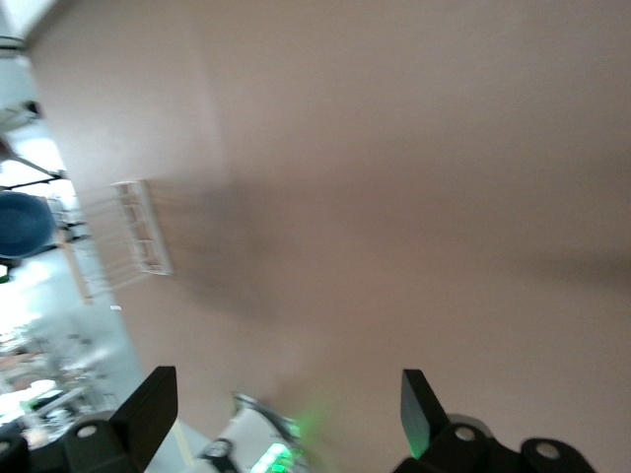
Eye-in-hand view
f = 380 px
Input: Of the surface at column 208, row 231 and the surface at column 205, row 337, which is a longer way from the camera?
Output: The surface at column 205, row 337
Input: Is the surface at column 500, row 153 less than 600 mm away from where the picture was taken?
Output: Yes
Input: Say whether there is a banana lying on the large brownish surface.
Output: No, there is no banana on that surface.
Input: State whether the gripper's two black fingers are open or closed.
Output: The gripper's fingers are open, with a wide gap between them.
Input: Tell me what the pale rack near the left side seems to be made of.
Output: It seems to be made of thin wire or slim rods, possibly coated metal.
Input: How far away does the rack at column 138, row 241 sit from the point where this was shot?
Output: 986 mm
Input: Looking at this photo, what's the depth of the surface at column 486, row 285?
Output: 426 mm
